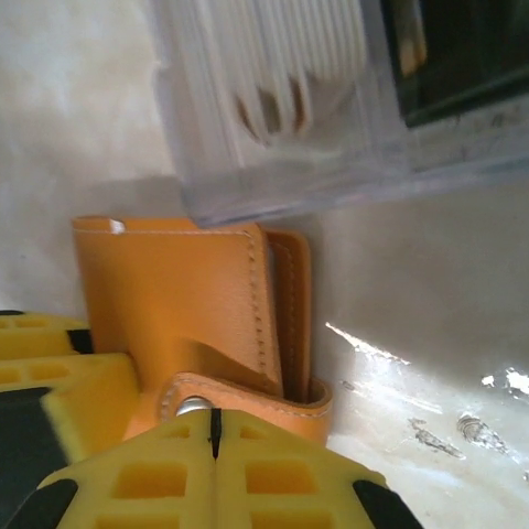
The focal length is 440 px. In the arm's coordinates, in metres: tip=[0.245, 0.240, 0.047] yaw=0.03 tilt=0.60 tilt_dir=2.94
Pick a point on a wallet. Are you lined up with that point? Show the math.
Wallet: at (206, 308)
Spot straight below the gripper: (256, 394)
Gap right in the picture ≈ -0.016 m
Gap up in the picture ≈ 0.019 m
Picture right, in the arm's axes = (cos(yaw), sin(yaw)) = (cos(0.03), sin(0.03)) = (1.000, 0.030)
Picture up, in the arm's axes = (-sin(yaw), cos(yaw)) = (-0.030, 1.000)
Move = gap right × picture right + gap up × picture up = -0.016 × (1.000, 0.030) + 0.019 × (-0.030, 1.000) = (-0.017, 0.019) m
Goal = tip + move = (0.245, 0.240) + (-0.017, 0.019) = (0.228, 0.259) m
Distance to move = √((-0.017)² + 0.019²) = 0.025 m
Lined up (within 0.02 m)? 0.025 ≥ 0.02, so no
